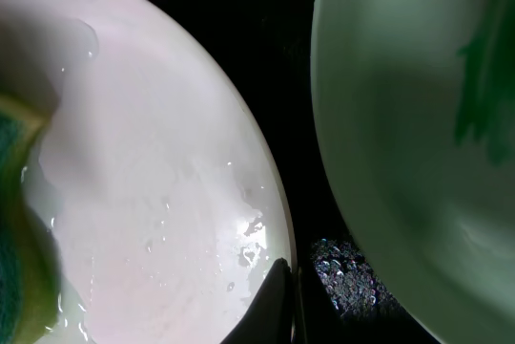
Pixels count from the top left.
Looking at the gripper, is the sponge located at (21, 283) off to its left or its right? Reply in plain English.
left
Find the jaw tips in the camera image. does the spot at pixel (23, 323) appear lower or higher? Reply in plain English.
In the camera image, the spot at pixel (23, 323) appears lower than the jaw tips.
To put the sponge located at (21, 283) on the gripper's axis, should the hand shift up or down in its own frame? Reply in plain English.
Shift down.
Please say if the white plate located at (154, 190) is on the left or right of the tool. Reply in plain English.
From what I can see, left.
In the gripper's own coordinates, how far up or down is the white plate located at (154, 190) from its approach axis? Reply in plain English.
1.3cm up relative to the gripper axis.
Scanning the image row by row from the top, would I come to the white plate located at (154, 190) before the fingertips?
Yes.
